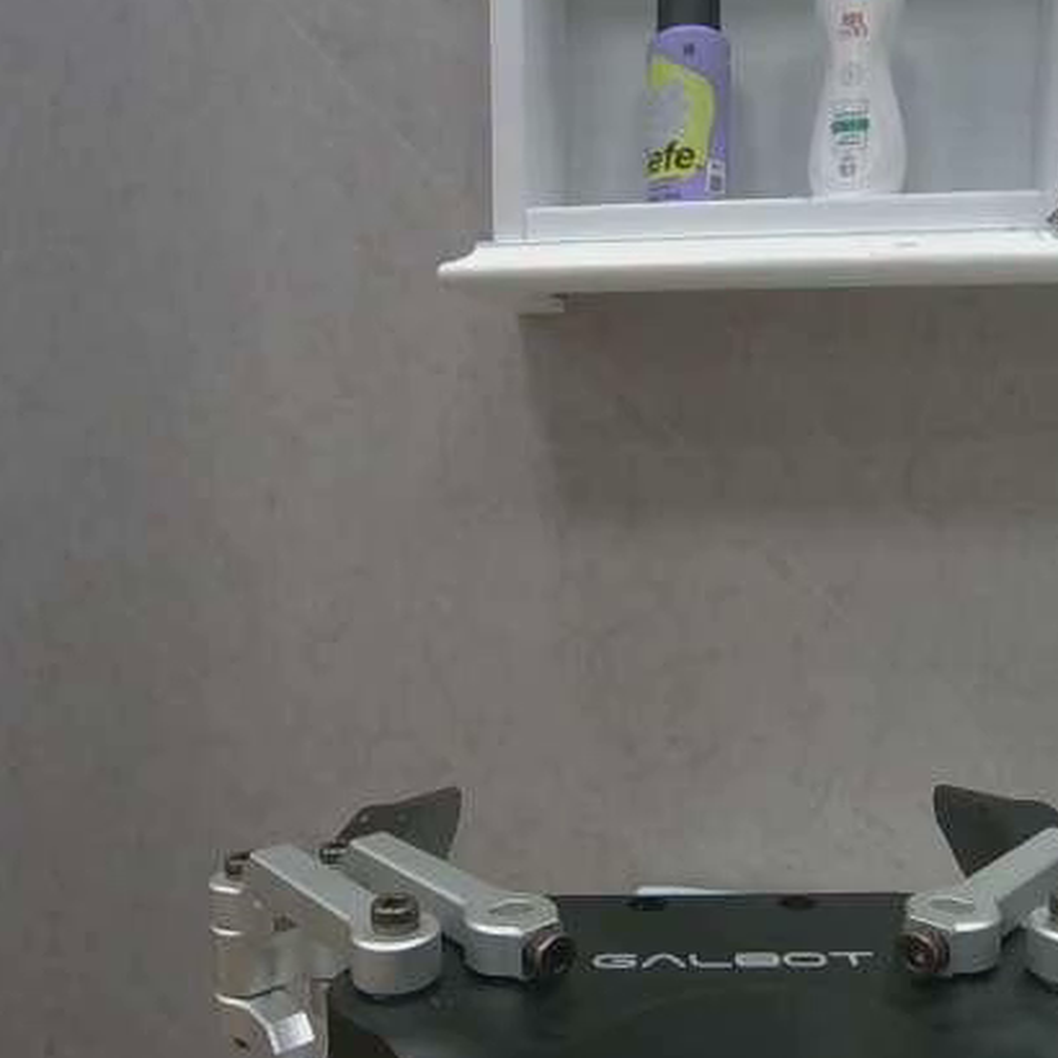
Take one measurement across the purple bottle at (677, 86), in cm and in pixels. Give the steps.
Actual size ≈ 4.2 cm
Edge pixels: (648, 86), (728, 86)
Apparent size = 728 - 648 = 80 px
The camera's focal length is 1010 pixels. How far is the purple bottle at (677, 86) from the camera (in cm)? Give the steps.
Depth = focal length · actual size / apparent size = 1010 · 4.2 / 80 = 53.0 cm
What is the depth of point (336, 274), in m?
0.637
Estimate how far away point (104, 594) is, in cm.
70.1
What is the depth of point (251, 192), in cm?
63.9
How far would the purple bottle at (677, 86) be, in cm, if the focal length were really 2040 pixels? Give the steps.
Depth = focal length · actual size / apparent size = 2040 · 4.2 / 80 = 107.1 cm
